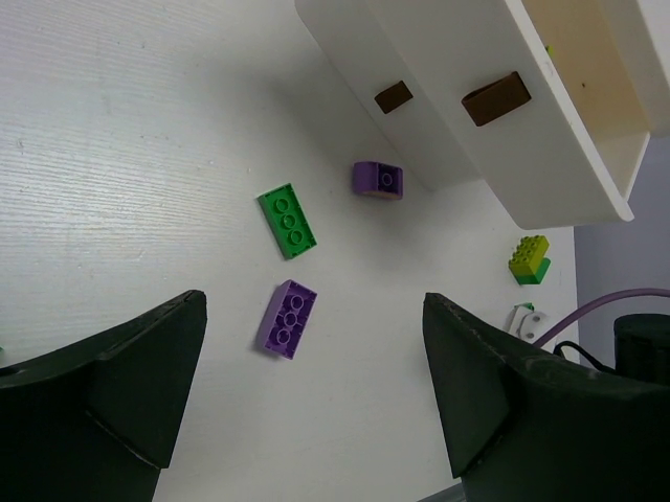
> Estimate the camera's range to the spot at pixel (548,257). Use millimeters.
655
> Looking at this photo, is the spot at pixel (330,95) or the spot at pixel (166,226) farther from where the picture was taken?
spot at pixel (330,95)
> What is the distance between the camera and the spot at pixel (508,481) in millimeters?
80
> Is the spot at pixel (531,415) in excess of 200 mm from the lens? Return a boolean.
False
